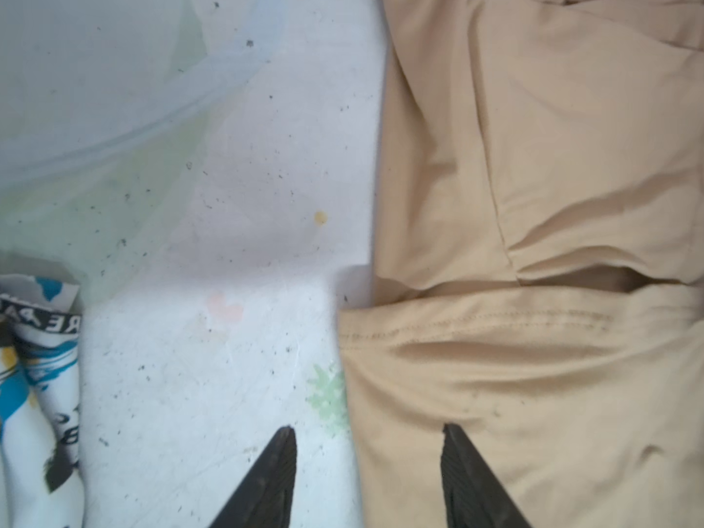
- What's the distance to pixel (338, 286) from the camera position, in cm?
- 16 centimeters
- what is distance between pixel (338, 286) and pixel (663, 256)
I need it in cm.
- 17 centimeters
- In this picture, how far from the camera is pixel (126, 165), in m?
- 0.15 meters
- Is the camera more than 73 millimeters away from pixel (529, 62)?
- yes
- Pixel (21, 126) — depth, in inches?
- 6 inches
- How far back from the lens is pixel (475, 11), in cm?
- 16 centimeters
